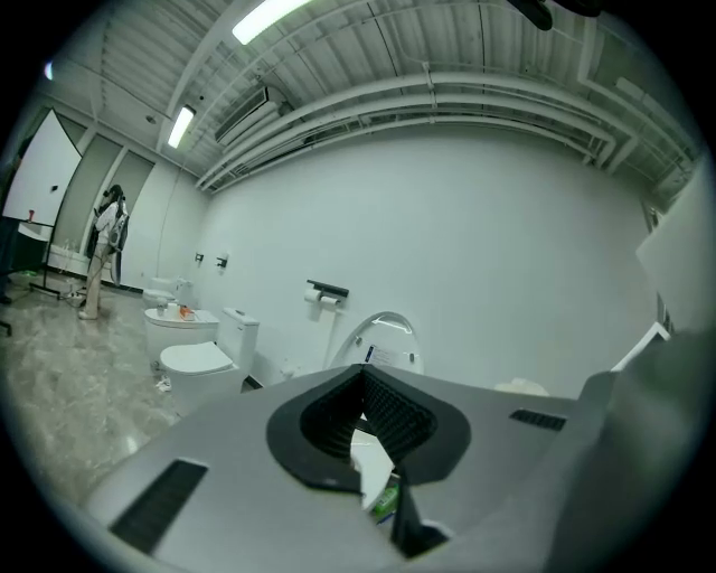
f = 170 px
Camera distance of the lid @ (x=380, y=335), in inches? 31.2
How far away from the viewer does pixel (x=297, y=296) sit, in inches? 48.6
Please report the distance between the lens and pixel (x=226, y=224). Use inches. 83.3
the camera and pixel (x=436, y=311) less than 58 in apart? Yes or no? yes
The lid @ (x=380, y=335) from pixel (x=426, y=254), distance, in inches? 20.6
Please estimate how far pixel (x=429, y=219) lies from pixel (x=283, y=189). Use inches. 62.8
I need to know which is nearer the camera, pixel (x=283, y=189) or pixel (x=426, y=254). pixel (x=426, y=254)
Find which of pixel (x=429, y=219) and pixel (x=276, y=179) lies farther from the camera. pixel (x=276, y=179)
